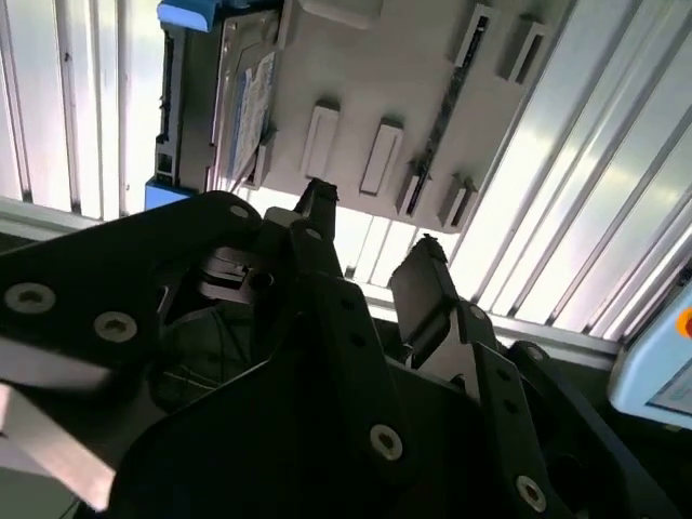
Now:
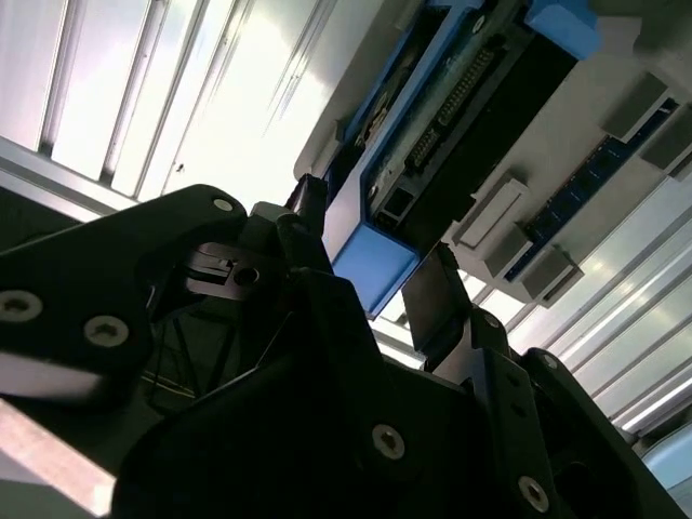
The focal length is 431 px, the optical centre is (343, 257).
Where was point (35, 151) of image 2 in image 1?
[21, 200]
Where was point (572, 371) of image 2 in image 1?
[527, 291]
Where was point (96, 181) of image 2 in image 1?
[70, 212]
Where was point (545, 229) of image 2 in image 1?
[427, 162]
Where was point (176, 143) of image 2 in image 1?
[117, 168]
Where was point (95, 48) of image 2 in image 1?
[35, 110]
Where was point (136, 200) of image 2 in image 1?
[103, 221]
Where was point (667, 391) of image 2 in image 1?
[632, 293]
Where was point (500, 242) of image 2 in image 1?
[400, 184]
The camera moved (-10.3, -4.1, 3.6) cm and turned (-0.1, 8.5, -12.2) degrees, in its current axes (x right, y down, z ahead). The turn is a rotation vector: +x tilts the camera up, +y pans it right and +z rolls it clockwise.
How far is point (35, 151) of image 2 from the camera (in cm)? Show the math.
Same point in image 1: (21, 200)
Lens distortion: small
With the camera's turn undone = (21, 200) rotated by (0.1, -8.5, 12.2) degrees = (-68, 108)
Parallax in x = -68 - 35 = -103 px
Pixels from centre = -68 - 343 = -411 px
Depth = (focal length * move right - pixels from centre * move ahead) / parallax = (431 * (-10.3) - (-411) * 3.6) / (-103) = (-4439.3 - (-1479.6)) / (-103) = -2959.7 / (-103) = 28.7 cm
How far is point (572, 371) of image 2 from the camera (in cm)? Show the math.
Same point in image 1: (527, 291)
Lens distortion: small
With the camera's turn undone = (527, 291) rotated by (0.1, -8.5, 12.2) degrees = (445, 318)
Parallax in x = 445 - 572 = -127 px
Pixels from centre = 445 - 343 = 102 px
Depth = (focal length * move right - pixels from centre * move ahead) / parallax = (431 * (-10.3) - 102 * 3.6) / (-127) = (-4439.3 - 367.2) / (-127) = -4806.5 / (-127) = 37.8 cm
